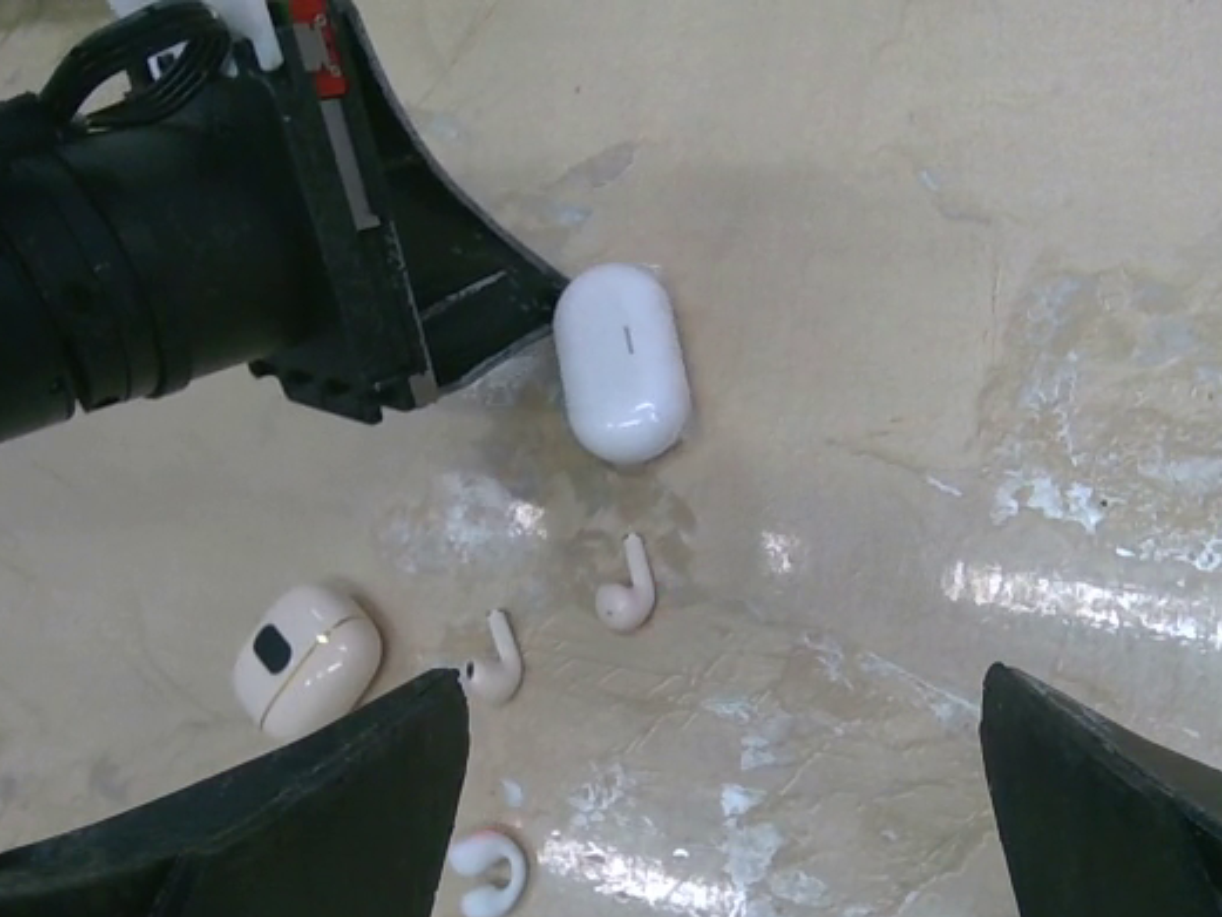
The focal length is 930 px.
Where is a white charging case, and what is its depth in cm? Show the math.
Position in the image: (313, 655)
Edges: (262, 727), (351, 600)
Size in the image = √((351 - 262)² + (727 - 600)²) = 155 px
Actual size ≈ 5.2 cm
Depth = focal length · actual size / size in the image = 930 · 5.2 / 155 = 31.2 cm
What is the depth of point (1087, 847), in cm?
10.4
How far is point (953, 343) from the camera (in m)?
0.277
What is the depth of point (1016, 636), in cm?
25.7
